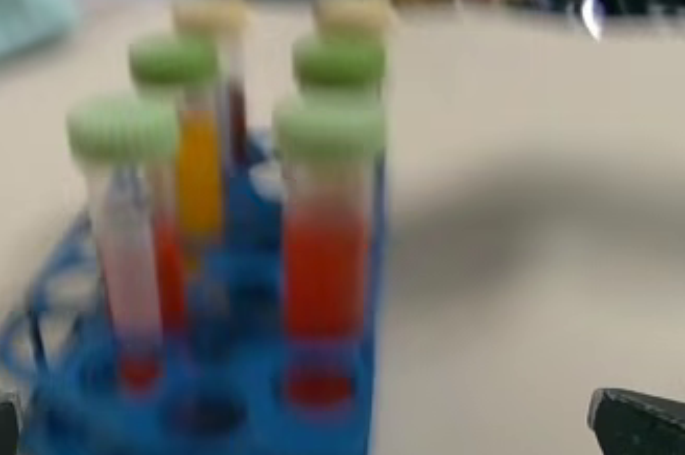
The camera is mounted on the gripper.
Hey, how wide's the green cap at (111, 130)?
Roughly 3 centimetres.
